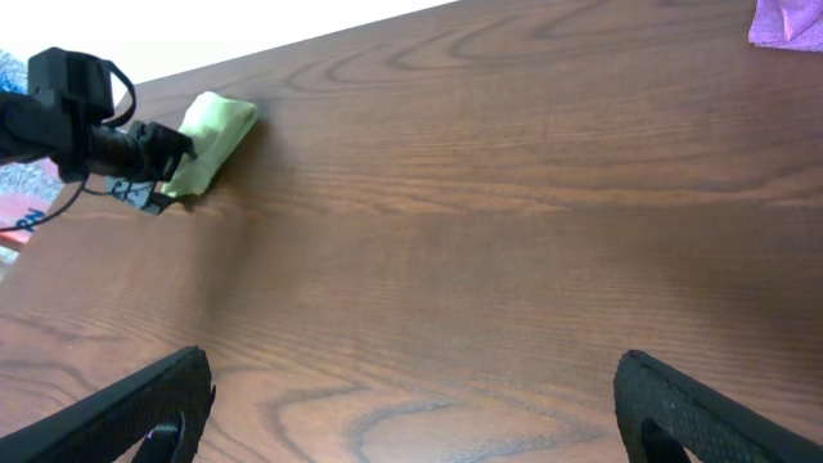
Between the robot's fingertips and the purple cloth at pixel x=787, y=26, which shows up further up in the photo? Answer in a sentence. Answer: In the photo, the purple cloth at pixel x=787, y=26 appears further up.
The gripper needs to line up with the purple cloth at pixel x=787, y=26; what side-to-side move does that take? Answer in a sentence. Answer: The lateral move that lines the hand up with the purple cloth at pixel x=787, y=26 is 31.2 centimetres right.
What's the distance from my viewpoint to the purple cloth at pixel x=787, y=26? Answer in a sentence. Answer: The camera sees the purple cloth at pixel x=787, y=26 at a depth of 34.3 centimetres.
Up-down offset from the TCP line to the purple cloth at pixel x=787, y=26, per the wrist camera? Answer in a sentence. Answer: In the gripper frame, the vertical correction needed to align with the purple cloth at pixel x=787, y=26 is 8.2 centimetres up.
